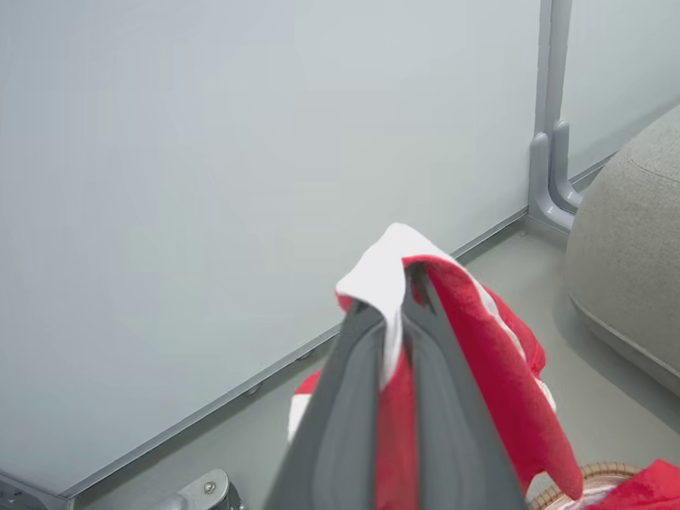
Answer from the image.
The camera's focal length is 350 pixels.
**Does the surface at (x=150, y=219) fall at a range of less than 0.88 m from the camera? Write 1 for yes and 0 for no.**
1

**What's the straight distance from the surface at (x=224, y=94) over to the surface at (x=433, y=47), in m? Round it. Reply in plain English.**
0.28 m

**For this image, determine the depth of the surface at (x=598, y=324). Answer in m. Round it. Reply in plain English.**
It's 0.43 m away.

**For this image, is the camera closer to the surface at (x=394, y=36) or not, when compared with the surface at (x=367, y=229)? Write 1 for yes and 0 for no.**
1

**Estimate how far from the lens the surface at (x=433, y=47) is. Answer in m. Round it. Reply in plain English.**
I'd say 0.44 m.

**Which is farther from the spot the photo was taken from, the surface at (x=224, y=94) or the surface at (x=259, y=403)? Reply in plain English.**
The surface at (x=259, y=403).

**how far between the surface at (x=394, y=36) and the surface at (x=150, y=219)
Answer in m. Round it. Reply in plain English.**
Best guess: 0.36 m.

